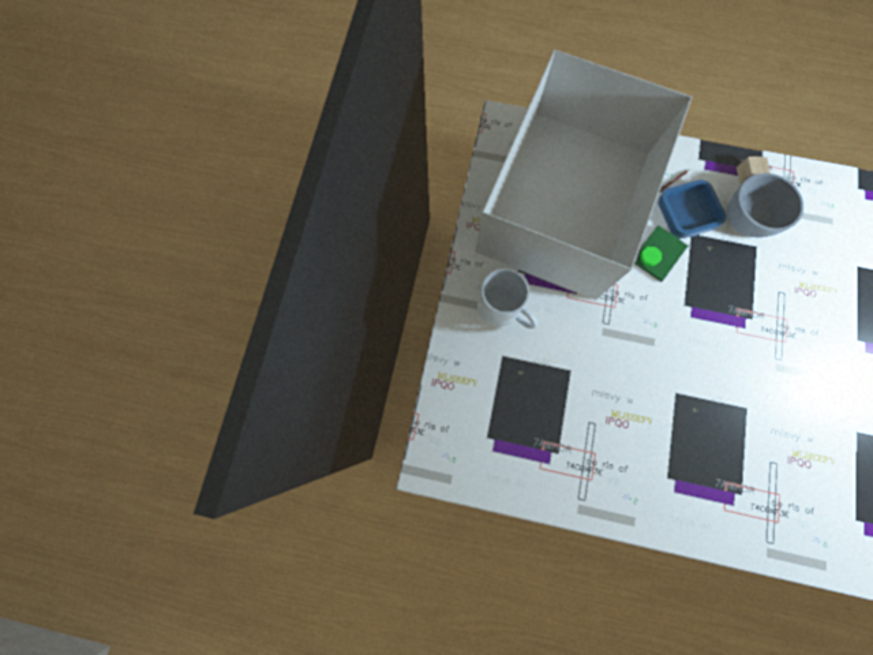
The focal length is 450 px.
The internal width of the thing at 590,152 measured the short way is 23.6 cm.
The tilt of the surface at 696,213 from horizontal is 0 deg.
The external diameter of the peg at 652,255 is 3.4 cm.
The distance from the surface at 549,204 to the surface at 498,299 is 21.8 cm.
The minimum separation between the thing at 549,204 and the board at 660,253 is 3.4 cm.
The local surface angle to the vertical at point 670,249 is 90 deg.
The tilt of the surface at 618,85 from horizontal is 90 deg.
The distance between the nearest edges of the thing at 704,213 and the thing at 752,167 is 7.0 cm.
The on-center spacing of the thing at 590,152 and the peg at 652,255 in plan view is 18.9 cm.
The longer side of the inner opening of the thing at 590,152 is 32.4 cm.
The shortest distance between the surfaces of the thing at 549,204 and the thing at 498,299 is 4.1 cm.
